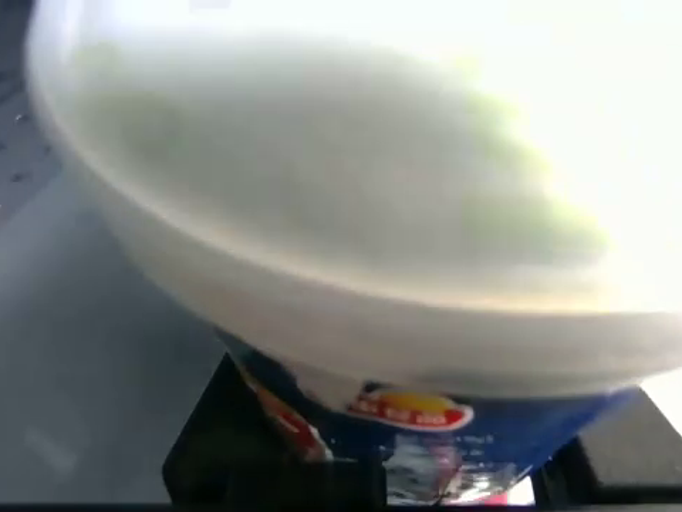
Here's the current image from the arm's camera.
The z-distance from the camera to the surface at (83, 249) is 0.270 meters.
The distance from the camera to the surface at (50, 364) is 0.237 meters.
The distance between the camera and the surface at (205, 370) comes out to 0.235 meters.
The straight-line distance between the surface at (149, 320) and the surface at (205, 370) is 0.042 meters.
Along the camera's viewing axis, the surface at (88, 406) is 0.227 meters out.
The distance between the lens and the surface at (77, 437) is 0.220 meters.
